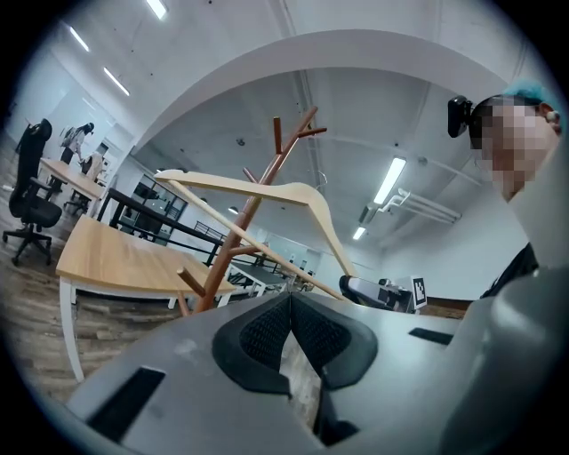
### Is the point at (x=385, y=192) nearer the camera than the point at (x=176, y=127), or is it the reverse? Use a full sentence.
Measured from the camera, the closer of the point at (x=385, y=192) and the point at (x=176, y=127) is the point at (x=385, y=192).

### Looking at this photo, what's the depth of the point at (x=344, y=120)? Use a full sentence.
From where the picture was taken, the point at (x=344, y=120) is about 1.68 m away.

### what is distance of the point at (x=217, y=167) to the camera
Use a full sentence.
The point at (x=217, y=167) sits 4.77 m from the camera.

### i need the depth for the point at (x=352, y=196)
Use a full sentence.
From the lens, the point at (x=352, y=196) is about 3.36 m away.

### Which is nearer to us in this shot, the point at (x=328, y=163) or the point at (x=344, y=210)? Use a full sentence.
For the point at (x=328, y=163) versus the point at (x=344, y=210), closer to the camera is the point at (x=328, y=163).

### Taking depth into account, what's the distance between the point at (x=344, y=210) and the point at (x=352, y=196)? Use a full sentence.
Taking depth into account, the point at (x=344, y=210) and the point at (x=352, y=196) are 0.84 m apart.

### Estimate the real-world distance between the point at (x=176, y=127) and the point at (x=328, y=163). Use a full sentence.
The vector from the point at (x=176, y=127) to the point at (x=328, y=163) has a length of 4.68 m.

